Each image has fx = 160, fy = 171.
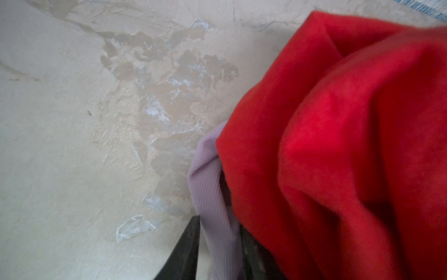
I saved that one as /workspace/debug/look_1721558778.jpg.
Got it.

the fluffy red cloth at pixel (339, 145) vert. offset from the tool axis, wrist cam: up by 6 cm
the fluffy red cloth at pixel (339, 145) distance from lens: 5 cm
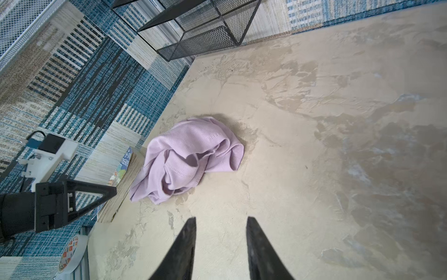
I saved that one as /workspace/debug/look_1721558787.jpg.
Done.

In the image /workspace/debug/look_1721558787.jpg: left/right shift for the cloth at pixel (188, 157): left by 6 cm
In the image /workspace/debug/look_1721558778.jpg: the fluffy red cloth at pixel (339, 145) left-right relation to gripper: right
